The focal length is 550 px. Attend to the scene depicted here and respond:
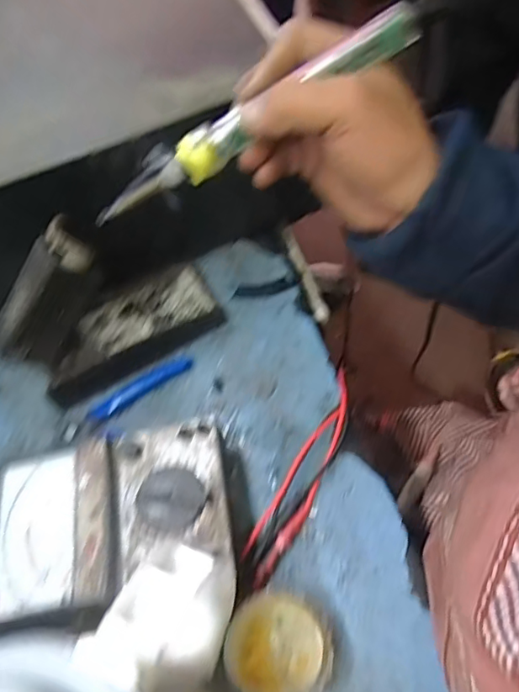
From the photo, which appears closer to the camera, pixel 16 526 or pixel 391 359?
pixel 16 526

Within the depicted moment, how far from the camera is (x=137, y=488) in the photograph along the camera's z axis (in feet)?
1.231

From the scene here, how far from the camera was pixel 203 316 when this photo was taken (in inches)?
19.14

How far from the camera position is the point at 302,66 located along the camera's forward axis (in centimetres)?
31.8

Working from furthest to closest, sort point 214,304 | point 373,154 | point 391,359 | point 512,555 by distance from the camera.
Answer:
1. point 391,359
2. point 214,304
3. point 373,154
4. point 512,555

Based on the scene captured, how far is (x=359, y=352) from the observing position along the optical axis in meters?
1.260

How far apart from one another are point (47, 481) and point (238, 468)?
0.442 feet

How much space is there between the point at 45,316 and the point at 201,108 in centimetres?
19.6

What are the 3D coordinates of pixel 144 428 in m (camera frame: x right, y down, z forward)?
(-0.093, 0.067, 0.448)

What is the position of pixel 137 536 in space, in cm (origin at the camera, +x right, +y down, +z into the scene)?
(-7.9, 12.4, 35.7)

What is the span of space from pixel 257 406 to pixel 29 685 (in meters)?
0.252

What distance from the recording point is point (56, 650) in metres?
0.225

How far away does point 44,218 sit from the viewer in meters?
0.460

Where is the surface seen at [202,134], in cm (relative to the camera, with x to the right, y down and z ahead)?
(-3.3, -12.4, 32.9)

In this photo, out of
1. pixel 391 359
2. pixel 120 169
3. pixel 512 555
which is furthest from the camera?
pixel 391 359

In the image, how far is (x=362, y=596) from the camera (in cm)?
34.2

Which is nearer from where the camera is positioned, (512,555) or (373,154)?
(512,555)

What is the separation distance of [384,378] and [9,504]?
39.75 inches

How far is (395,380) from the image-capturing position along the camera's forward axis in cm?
127.8

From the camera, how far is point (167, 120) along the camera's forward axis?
0.440 m

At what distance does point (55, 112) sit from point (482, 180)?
320mm

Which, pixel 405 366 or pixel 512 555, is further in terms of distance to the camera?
pixel 405 366

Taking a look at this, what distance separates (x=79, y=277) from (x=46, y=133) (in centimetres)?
11.9
